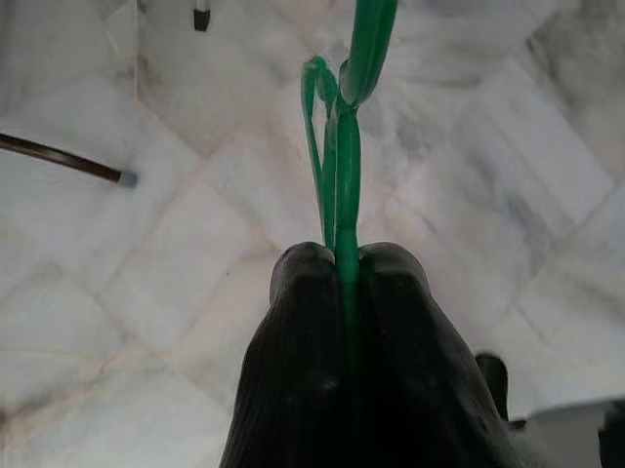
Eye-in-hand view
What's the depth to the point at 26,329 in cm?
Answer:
62.6
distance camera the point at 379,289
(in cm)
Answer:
7.1
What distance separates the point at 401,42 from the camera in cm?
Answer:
75.2
